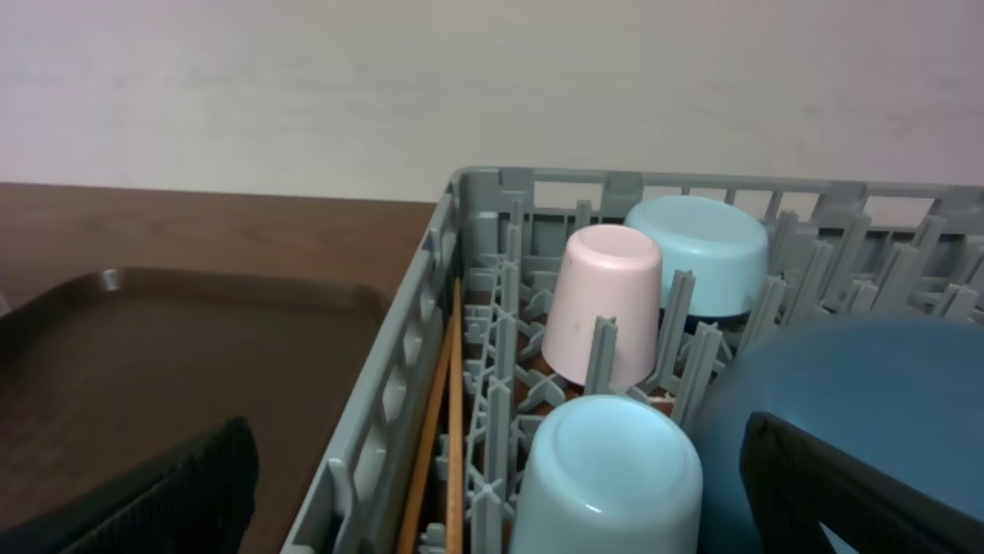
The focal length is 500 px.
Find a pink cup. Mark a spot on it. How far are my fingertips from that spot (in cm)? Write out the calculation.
Where the fingertips would meet: at (486, 457), depth: about 9.5 cm
Pink cup: at (609, 277), depth: about 28.3 cm
Forward = object depth - fingertip depth = 28.3 - 9.5 = 18.8 cm
Right of the fingertips: about 6.9 cm
Down from the fingertips: about -3.3 cm
Straight-line distance = sqrt(forward^2 + right^2 + down^2) = sqrt(18.8^2 + 6.9^2 + (-3.3)^2) = 20.3 cm
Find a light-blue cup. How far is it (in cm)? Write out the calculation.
Pixel: (612, 477)
Opposite edges: (525, 474), (701, 474)
Apparent size = 701 - 525 = 176 px
Actual size: about 5.7 cm
Depth = focal length * actual size / apparent size = 500 * 5.7 / 176 = 16.2 cm
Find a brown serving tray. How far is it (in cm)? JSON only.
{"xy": [148, 353], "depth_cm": 37.2}
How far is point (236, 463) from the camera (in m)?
0.095
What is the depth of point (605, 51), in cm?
52.2
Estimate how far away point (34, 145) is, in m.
0.654
